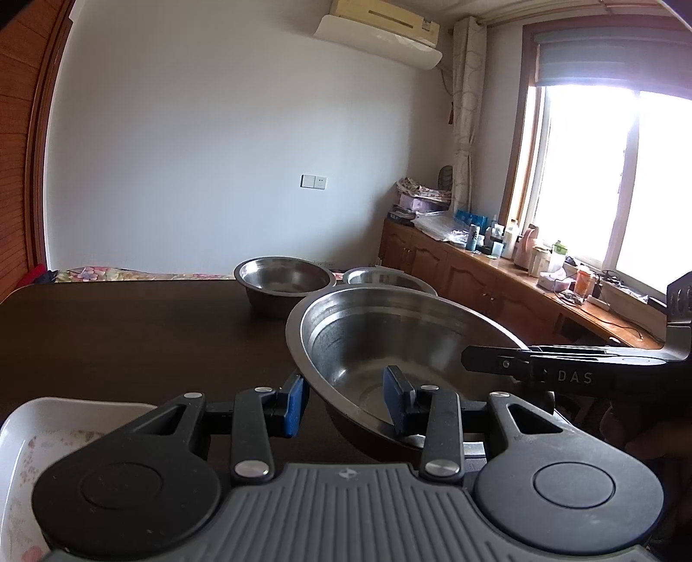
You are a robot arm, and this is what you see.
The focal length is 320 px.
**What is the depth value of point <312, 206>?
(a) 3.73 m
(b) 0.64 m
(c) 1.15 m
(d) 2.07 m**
(d)

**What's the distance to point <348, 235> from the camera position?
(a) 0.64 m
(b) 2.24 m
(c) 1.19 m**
(b)

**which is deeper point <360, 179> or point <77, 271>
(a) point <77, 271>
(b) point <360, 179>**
(b)

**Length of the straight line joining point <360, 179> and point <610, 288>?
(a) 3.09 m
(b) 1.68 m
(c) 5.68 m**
(b)

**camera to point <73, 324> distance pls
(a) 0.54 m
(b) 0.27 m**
(b)

